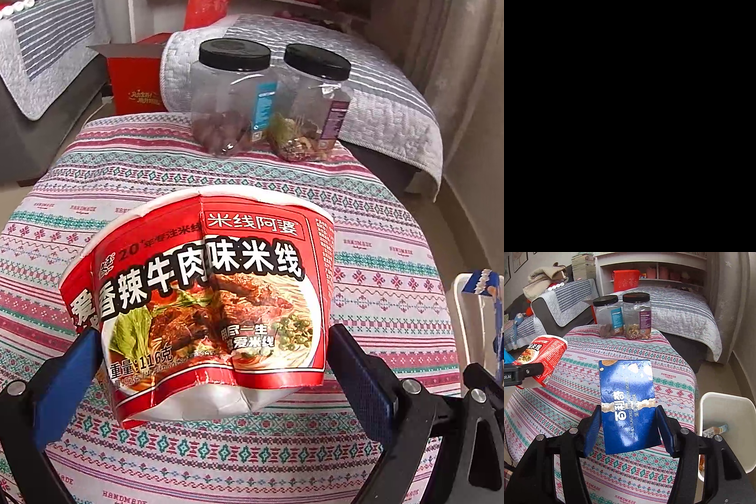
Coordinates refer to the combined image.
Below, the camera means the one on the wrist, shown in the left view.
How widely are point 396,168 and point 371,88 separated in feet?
0.60

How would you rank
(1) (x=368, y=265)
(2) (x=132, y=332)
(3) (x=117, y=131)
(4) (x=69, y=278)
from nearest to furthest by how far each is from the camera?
(2) (x=132, y=332), (4) (x=69, y=278), (1) (x=368, y=265), (3) (x=117, y=131)

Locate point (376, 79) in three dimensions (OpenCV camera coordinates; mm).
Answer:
(248, -320, 411)

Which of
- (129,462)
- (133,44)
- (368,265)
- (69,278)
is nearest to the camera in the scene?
(69,278)

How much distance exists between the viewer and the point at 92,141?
1.238 feet

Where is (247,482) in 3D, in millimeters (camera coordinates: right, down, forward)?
(5, 203, 181)

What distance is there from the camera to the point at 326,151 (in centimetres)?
40.7

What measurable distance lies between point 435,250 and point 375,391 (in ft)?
2.78

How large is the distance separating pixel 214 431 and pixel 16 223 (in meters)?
0.36

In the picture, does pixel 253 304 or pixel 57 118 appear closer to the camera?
pixel 253 304

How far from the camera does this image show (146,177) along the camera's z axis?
345 mm

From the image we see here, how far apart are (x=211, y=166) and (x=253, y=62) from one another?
0.510ft

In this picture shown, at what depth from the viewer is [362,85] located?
405mm

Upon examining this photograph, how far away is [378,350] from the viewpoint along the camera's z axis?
0.872 feet

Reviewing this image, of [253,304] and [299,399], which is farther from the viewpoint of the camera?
[299,399]

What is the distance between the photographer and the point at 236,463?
0.19 m

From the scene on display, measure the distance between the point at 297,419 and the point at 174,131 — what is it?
0.42 m

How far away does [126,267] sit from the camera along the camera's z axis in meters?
0.10

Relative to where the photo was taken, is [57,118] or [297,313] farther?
[57,118]

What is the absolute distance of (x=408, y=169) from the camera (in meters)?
0.52

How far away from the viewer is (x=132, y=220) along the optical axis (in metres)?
0.11

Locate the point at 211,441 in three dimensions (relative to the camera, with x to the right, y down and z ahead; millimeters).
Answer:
(-29, 165, 198)

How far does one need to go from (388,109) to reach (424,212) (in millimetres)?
532
